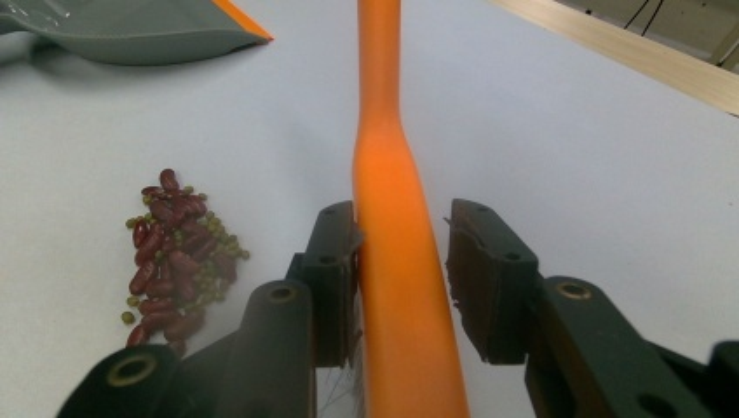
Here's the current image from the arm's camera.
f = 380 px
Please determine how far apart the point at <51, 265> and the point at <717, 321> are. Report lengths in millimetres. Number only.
300
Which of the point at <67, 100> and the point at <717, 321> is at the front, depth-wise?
point at <717, 321>
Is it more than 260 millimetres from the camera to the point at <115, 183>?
No.
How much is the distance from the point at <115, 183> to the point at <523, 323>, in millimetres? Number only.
218
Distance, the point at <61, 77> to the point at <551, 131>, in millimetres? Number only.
335
